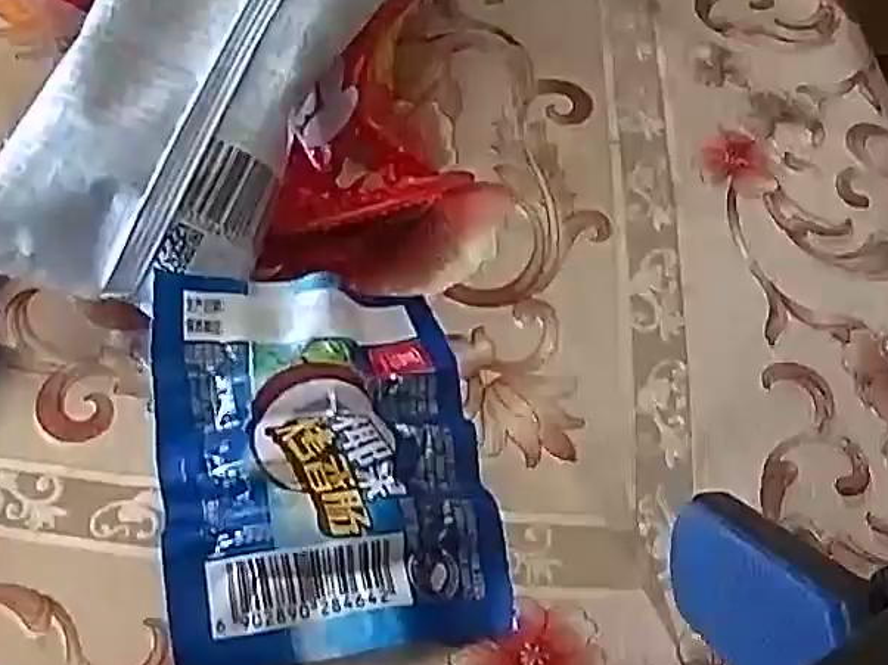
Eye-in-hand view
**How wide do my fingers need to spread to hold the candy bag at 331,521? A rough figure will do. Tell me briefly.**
Close to 7 cm.

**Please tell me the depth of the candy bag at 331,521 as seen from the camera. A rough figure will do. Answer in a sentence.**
It's about 21 cm away.

